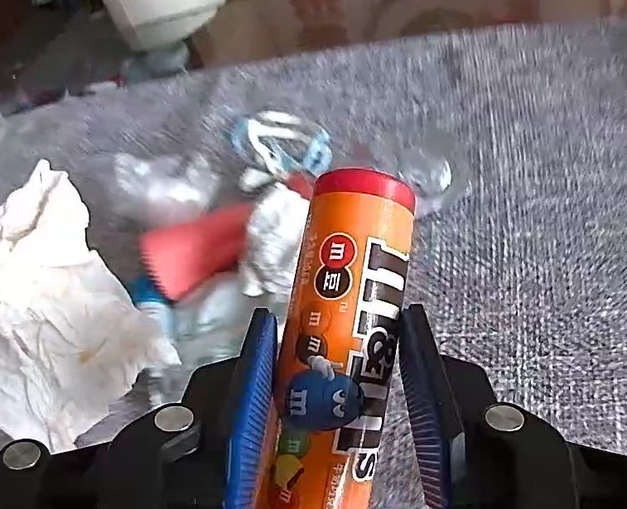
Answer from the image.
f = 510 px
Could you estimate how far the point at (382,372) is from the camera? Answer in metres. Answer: 0.114 metres
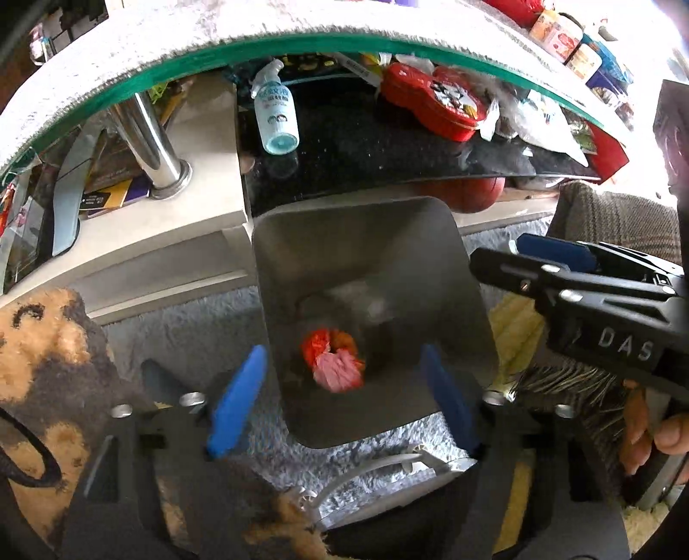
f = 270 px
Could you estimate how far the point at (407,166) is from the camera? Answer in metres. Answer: 0.283 metres
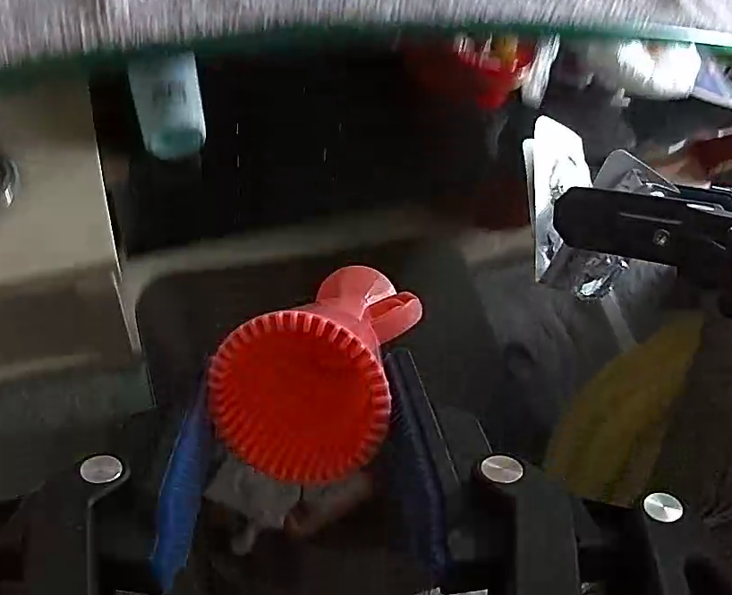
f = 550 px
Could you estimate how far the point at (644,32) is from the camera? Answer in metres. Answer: 0.228 metres
